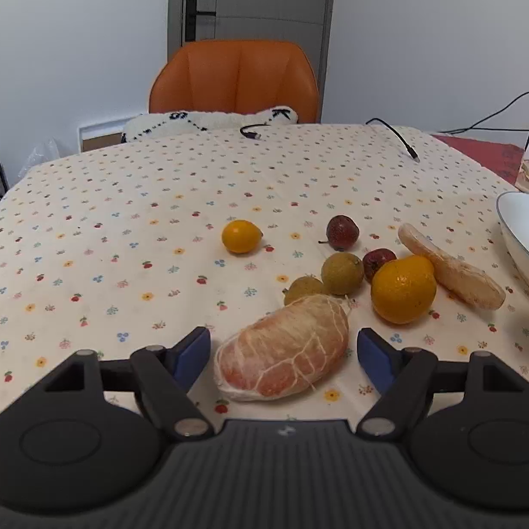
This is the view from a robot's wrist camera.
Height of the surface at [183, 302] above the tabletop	0.0 centimetres.
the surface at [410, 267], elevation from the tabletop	3.6 centimetres.
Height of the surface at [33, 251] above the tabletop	0.0 centimetres.
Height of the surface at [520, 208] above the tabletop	2.8 centimetres.
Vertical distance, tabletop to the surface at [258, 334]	3.1 centimetres.
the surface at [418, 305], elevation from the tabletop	2.1 centimetres.
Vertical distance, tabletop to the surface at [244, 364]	2.6 centimetres.
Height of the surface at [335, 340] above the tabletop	2.5 centimetres.
